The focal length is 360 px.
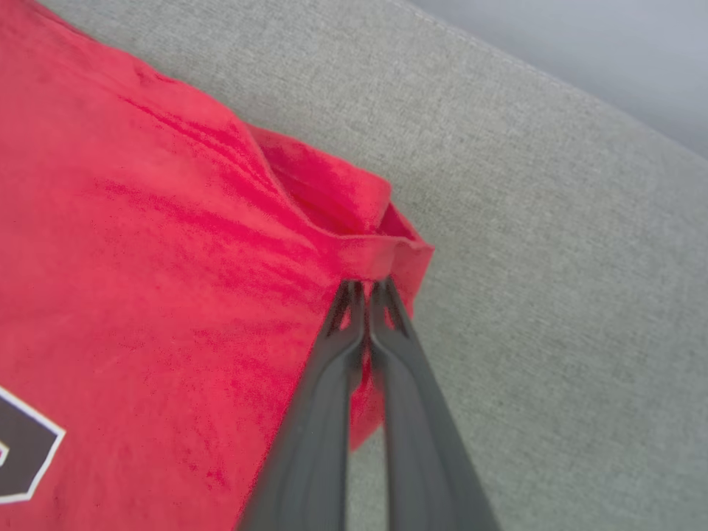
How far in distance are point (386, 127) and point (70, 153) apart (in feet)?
0.472

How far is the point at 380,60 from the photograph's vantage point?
0.173 meters

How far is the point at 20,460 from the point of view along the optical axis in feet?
0.483

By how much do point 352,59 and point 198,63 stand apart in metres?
0.073

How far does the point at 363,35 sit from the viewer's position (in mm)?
175

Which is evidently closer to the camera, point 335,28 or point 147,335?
point 147,335

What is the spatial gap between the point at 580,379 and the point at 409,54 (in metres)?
0.174

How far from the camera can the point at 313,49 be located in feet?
0.564

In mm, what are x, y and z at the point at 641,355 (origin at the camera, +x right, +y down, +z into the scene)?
(135, 42, 162)

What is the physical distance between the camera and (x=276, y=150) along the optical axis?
0.535 ft

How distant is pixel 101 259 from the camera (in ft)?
0.512

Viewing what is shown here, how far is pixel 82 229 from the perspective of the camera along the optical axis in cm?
15.7

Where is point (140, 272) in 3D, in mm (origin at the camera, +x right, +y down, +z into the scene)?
(-93, 3, 157)

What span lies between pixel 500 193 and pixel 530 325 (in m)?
0.062

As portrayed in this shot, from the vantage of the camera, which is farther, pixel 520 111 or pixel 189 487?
pixel 520 111

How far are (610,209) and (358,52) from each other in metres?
0.144

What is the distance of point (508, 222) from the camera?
0.166 m

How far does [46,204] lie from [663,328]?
28.9 centimetres

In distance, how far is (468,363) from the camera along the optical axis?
0.514 feet

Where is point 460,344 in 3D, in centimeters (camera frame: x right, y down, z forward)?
(4.7, 3.4, 15.7)
